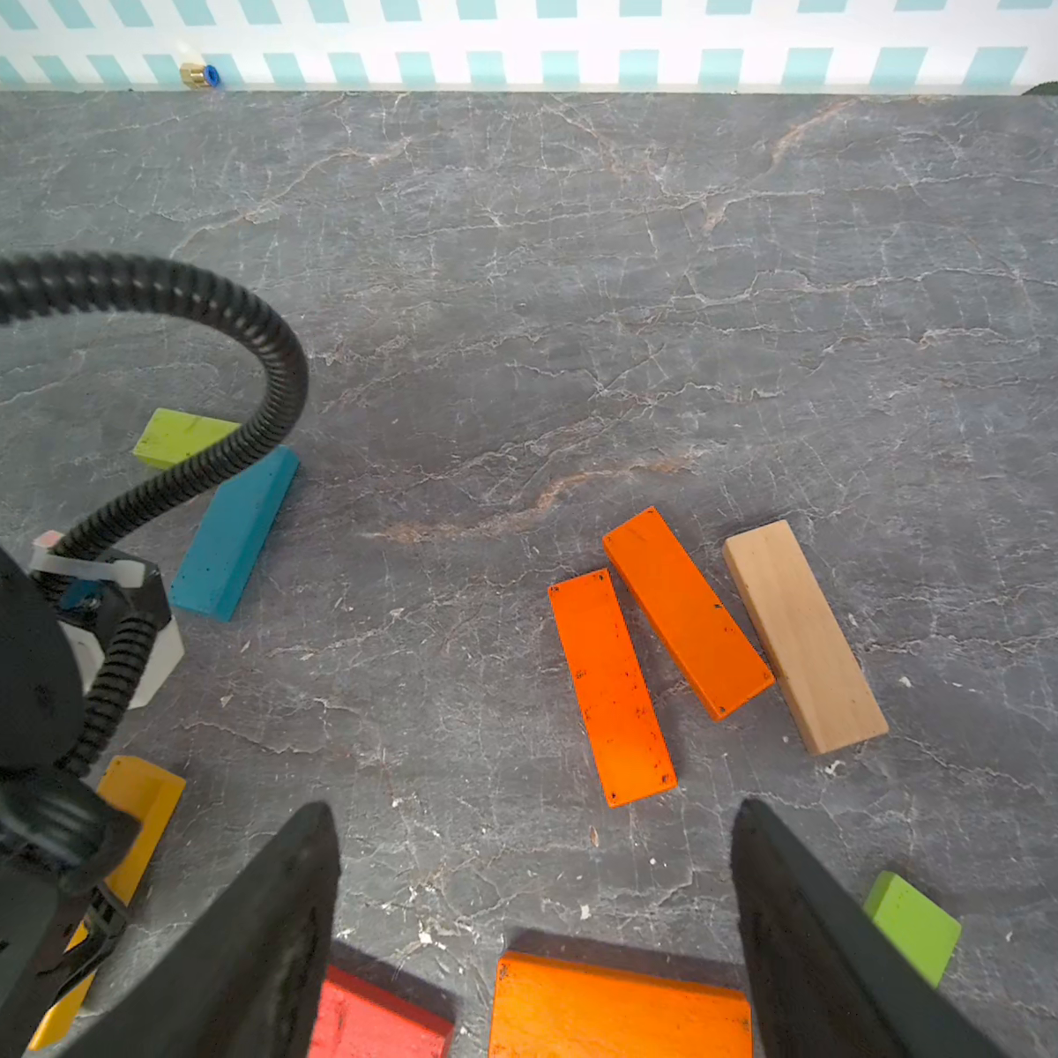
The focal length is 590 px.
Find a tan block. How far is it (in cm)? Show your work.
Pixel: (801, 637)
Endpoints: (767, 653), (837, 622)
Apparent size = √((837 - 767)² + (653 - 622)²) = 77 px
Physical size ≈ 3.2 cm
Depth = focal length × physical size / apparent size = 590 × 3.2 / 77 = 24.5 cm
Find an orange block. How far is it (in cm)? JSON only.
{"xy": [618, 1007], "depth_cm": 20.9}
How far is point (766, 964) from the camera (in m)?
0.083
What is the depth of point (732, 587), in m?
0.278
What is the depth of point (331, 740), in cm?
27.3
